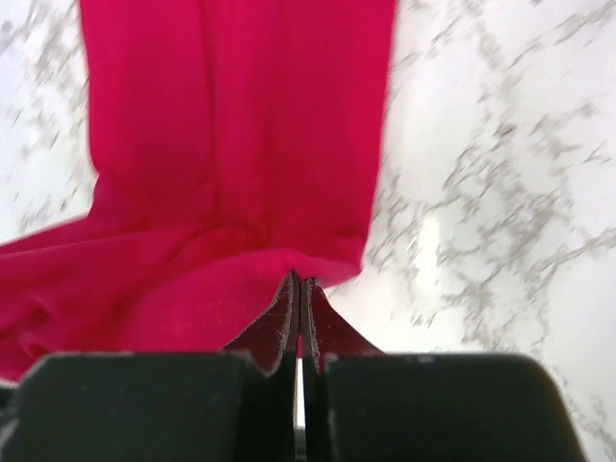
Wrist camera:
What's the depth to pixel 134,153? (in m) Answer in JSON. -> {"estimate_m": 0.277}
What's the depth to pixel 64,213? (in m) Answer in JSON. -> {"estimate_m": 0.306}
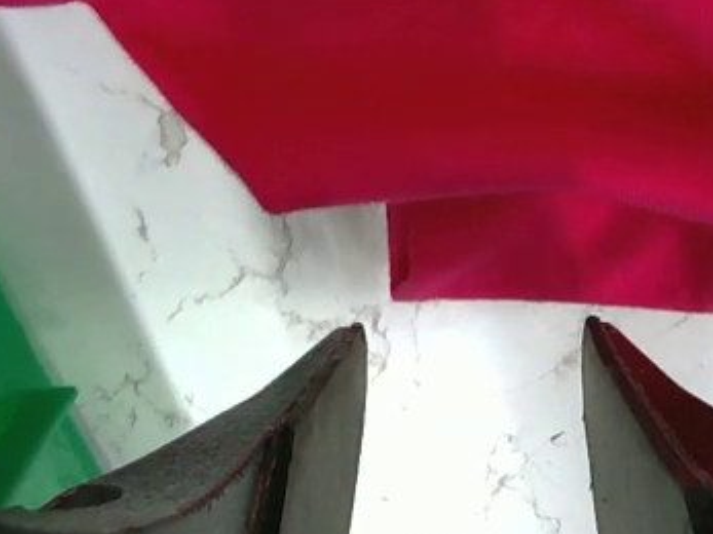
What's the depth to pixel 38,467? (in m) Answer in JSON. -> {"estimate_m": 0.156}
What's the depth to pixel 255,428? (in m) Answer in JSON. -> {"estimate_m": 0.097}
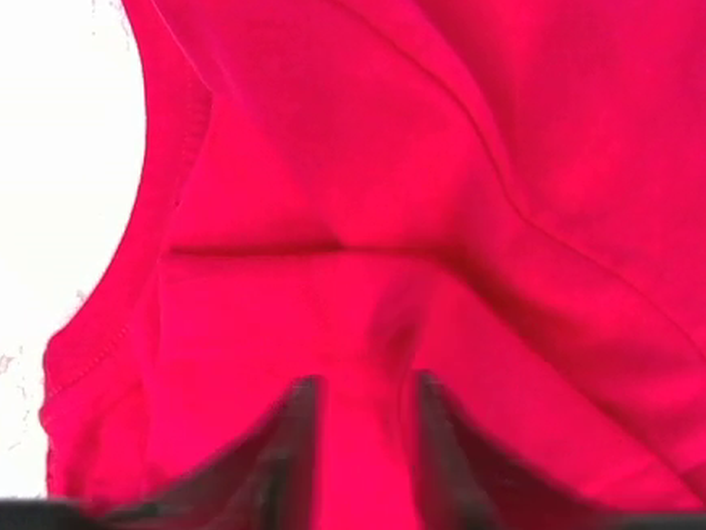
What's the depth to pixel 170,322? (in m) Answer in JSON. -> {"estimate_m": 0.196}
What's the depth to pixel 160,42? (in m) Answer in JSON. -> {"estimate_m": 0.205}
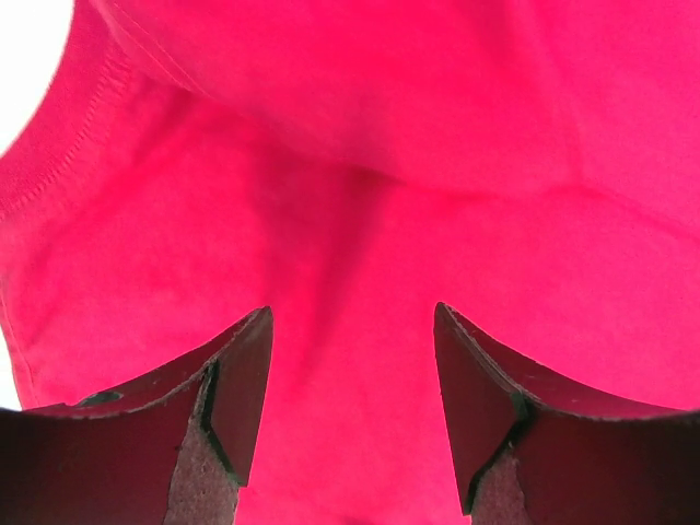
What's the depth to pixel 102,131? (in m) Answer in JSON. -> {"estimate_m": 0.157}
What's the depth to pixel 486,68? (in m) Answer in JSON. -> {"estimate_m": 0.160}
